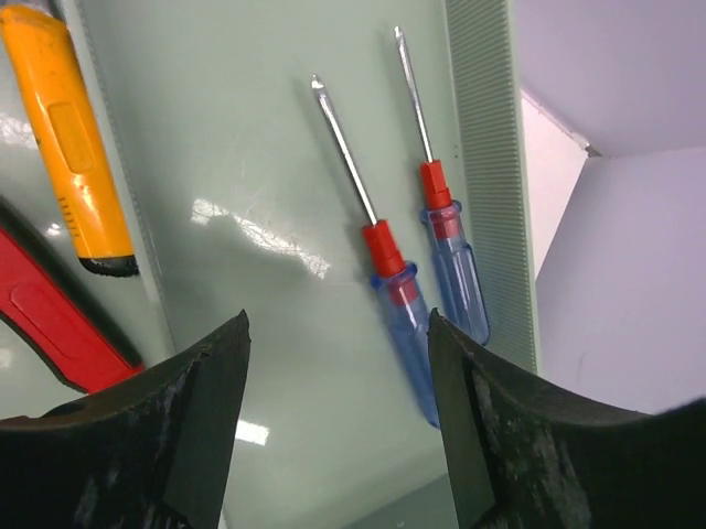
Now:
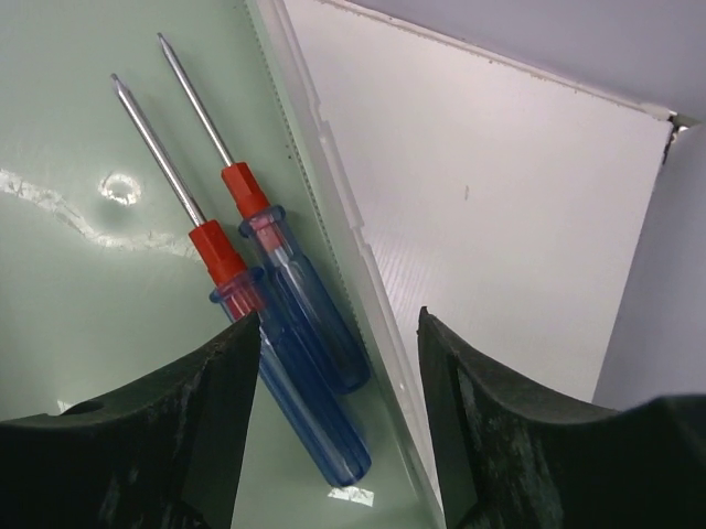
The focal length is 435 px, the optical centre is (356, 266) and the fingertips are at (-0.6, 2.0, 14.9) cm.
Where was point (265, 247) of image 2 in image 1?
[446, 235]
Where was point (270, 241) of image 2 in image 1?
[452, 231]
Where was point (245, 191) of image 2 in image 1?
[442, 185]
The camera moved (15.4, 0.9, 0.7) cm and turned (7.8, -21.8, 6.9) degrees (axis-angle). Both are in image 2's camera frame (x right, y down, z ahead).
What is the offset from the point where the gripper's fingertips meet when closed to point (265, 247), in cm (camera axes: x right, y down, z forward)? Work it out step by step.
Same point in image 1: (446, 235)
Lens distortion: small
Corrected for the turn = (446, 235) rotated by (-7.8, 21.8, -6.9) degrees = (641, 271)
Disparity in x = 641 - 265 = 376 px
Pixels from centre = 641 - 356 = 285 px
Depth = (focal length * move right - pixels from centre * move ahead) / disparity = (435 * 15.4 - 285 * 0.7) / 376 = (6699 - 199.5) / 376 = 6499.5 / 376 = 17.3 cm
Right of the camera = (x - centre x) * depth / focal length = (265 - 356) * 17.3 / 435 = -3.6 cm
Down from the camera = (y - centre y) * depth / focal length = (247 - 266) * 17.3 / 435 = -0.8 cm
Offset = (right, down, depth) - fingertips = (-3.6, -0.8, 17.3) - (-0.6, 2.0, 14.9) = (-3.0, -2.8, 2.4) cm
If I closed now, would that point be between the fingertips? no
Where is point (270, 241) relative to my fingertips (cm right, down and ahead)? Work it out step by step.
Same point in image 1: (452, 231)
Lens distortion: small
Corrected for the turn = (452, 231) rotated by (-7.8, 21.8, -6.9) degrees = (649, 265)
Disparity in x = 649 - 270 = 379 px
Pixels from centre = 649 - 356 = 293 px
Depth = (focal length * move right - pixels from centre * move ahead) / disparity = (435 * 15.4 - 293 * 0.7) / 379 = (6699 - 205.1) / 379 = 6493.9 / 379 = 17.1 cm
Right of the camera = (x - centre x) * depth / focal length = (270 - 356) * 17.1 / 435 = -3.4 cm
Down from the camera = (y - centre y) * depth / focal length = (241 - 266) * 17.1 / 435 = -1.0 cm
Offset = (right, down, depth) - fingertips = (-3.4, -1.0, 17.1) - (-0.6, 2.0, 14.9) = (-2.8, -3.0, 2.2) cm
If I closed now, would that point be between the fingertips? no
